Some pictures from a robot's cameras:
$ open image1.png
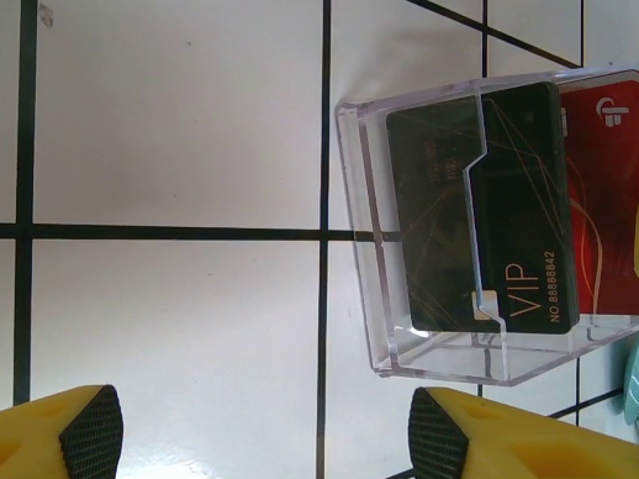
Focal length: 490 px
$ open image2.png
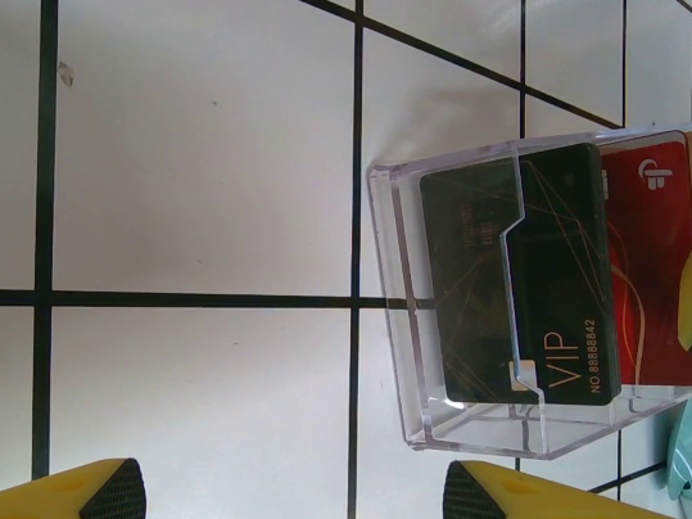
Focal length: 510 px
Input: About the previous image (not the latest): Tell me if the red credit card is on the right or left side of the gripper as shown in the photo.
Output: right
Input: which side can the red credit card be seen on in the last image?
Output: right
